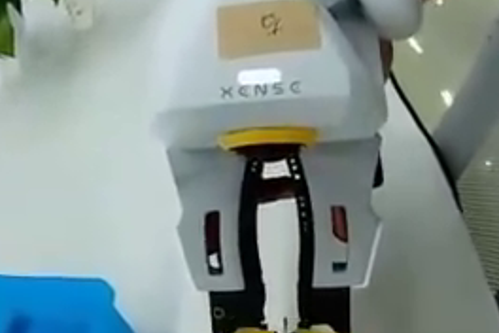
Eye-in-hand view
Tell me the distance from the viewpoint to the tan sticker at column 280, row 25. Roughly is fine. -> approximately 0.09 m
